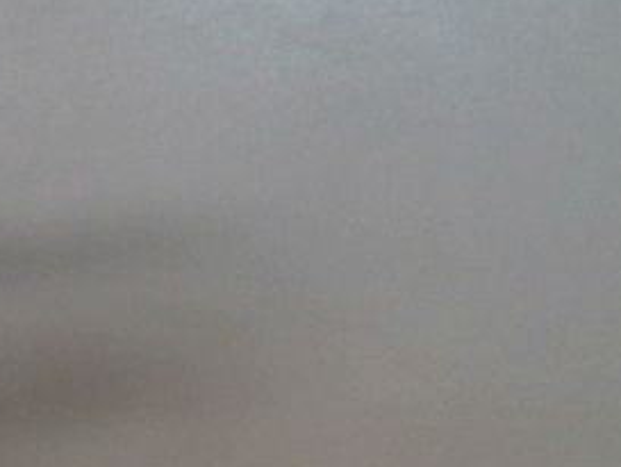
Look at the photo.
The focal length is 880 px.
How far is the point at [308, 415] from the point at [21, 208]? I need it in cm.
24.5 cm.
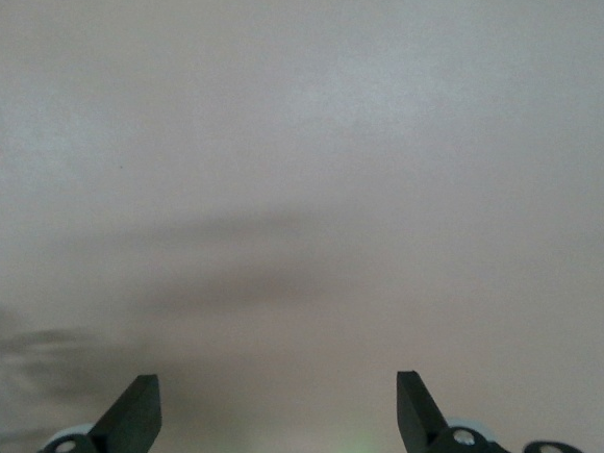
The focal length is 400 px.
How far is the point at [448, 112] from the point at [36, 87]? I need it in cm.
57.6 cm.
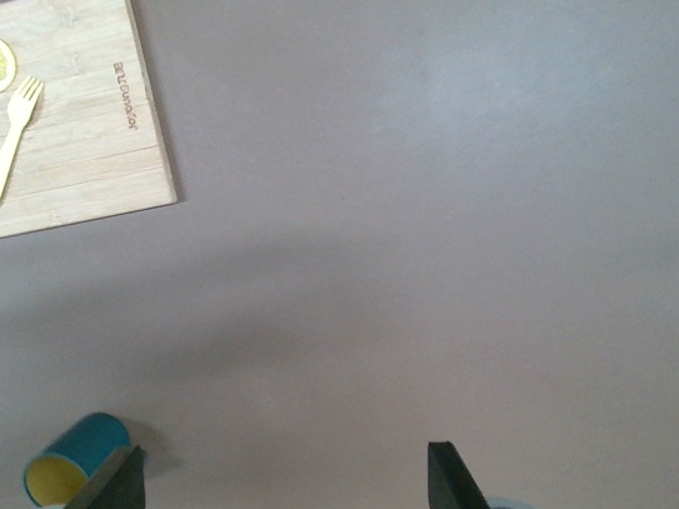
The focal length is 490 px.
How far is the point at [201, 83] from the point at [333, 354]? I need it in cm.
34.0 cm.
